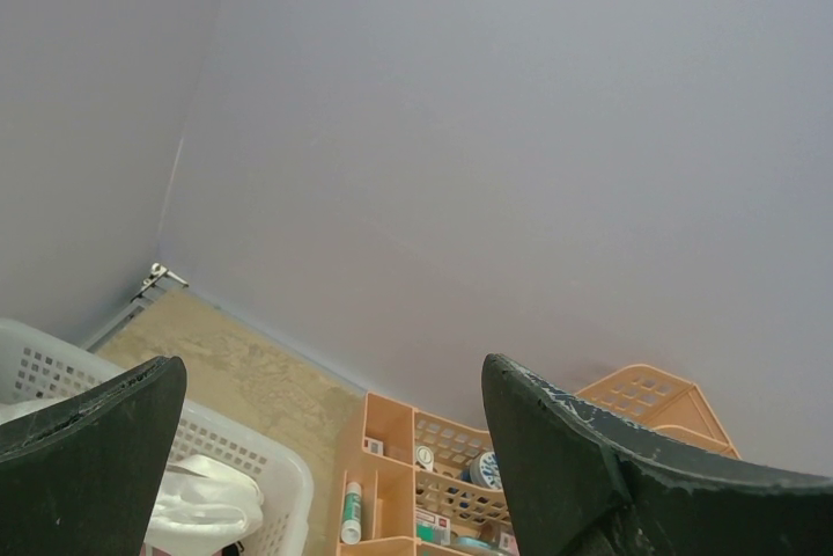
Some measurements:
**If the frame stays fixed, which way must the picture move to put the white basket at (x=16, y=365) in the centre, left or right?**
right

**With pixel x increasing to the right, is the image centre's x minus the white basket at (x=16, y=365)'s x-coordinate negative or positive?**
positive

